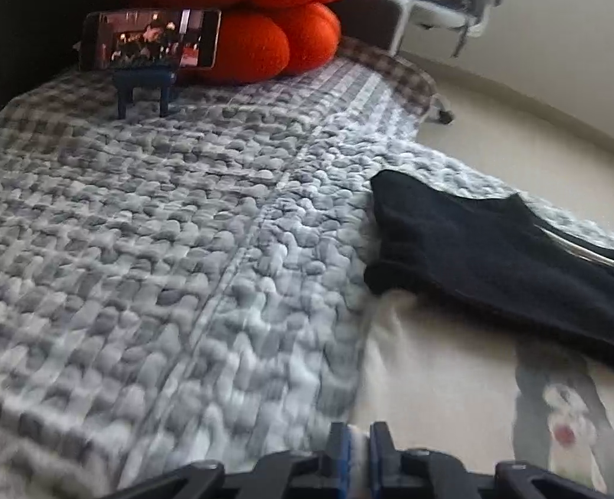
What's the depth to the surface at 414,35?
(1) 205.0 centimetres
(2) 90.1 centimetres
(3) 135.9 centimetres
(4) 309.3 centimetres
1
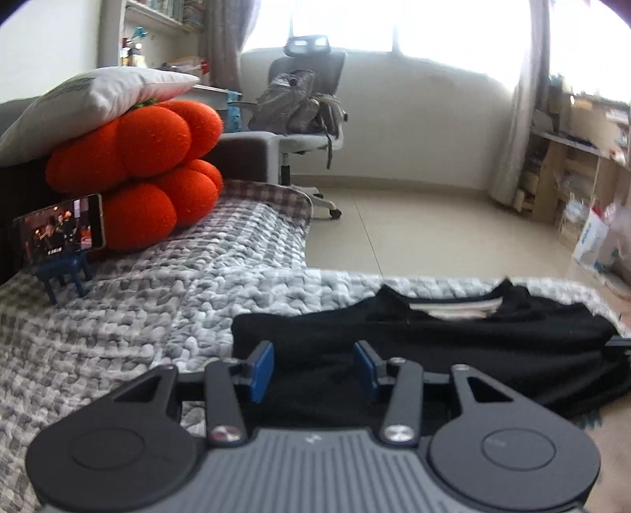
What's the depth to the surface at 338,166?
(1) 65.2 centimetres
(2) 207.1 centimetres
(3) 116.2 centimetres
2
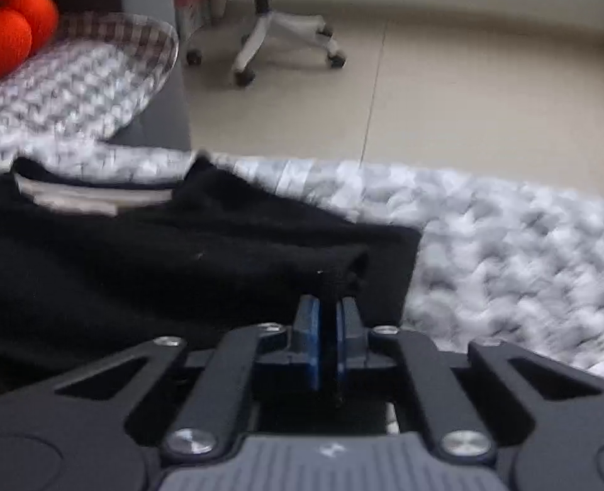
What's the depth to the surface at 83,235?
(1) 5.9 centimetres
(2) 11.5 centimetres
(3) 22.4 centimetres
3
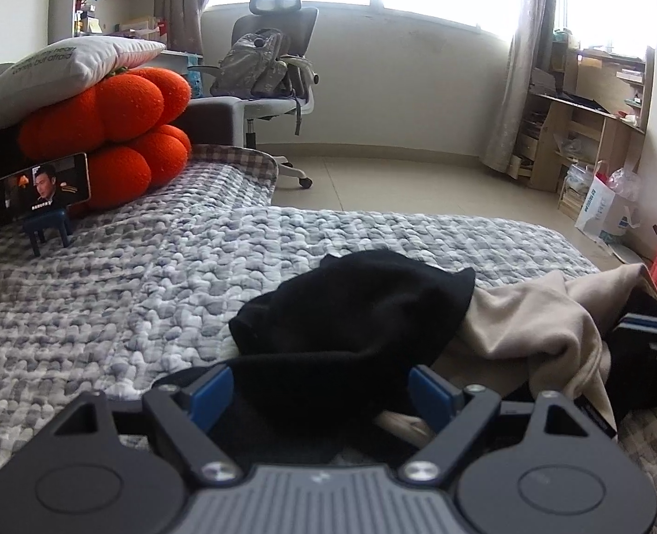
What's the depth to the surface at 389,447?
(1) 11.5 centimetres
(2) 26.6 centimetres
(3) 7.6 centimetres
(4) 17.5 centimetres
4
